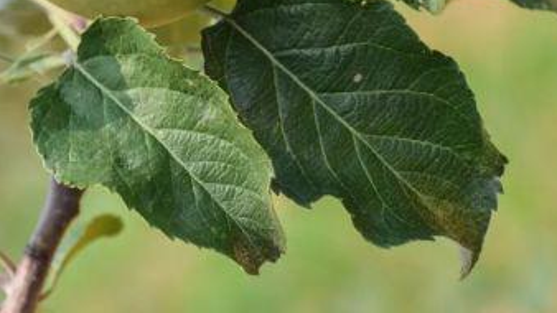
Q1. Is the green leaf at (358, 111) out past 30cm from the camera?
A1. Yes

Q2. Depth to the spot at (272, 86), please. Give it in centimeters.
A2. 47.6

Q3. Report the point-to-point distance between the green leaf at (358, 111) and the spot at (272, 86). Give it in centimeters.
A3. 2.3

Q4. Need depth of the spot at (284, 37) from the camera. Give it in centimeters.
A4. 48.0

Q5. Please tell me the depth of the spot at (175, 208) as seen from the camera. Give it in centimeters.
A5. 44.9

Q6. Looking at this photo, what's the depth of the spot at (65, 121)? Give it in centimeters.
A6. 46.4

